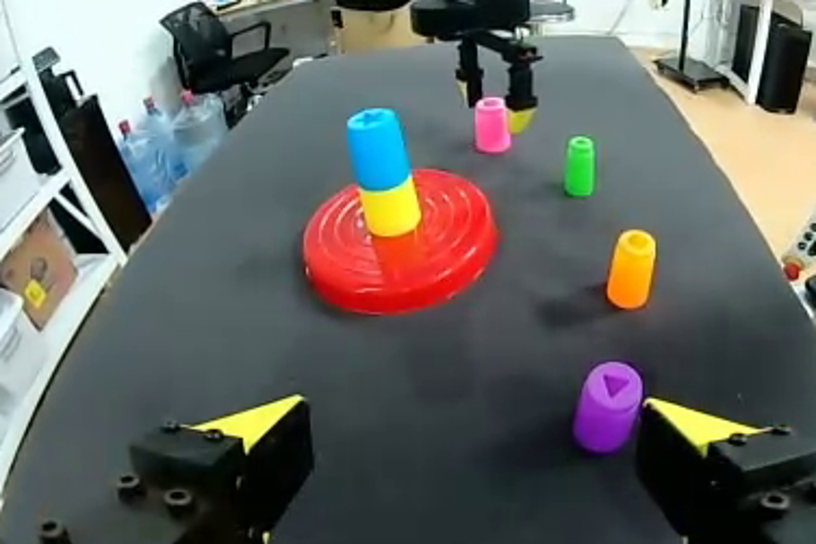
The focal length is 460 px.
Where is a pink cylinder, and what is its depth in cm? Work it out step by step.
Pixel: (493, 124)
Opposite edges: (490, 98), (494, 152)
Apparent size = sqrt((494 - 490)^2 + (152 - 98)^2) = 54 px
True size: about 6.2 cm
Depth = focal length * true size / apparent size = 460 * 6.2 / 54 = 52.8 cm
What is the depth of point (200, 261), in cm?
41.0
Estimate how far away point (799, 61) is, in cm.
210.0
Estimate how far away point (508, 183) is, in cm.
46.6
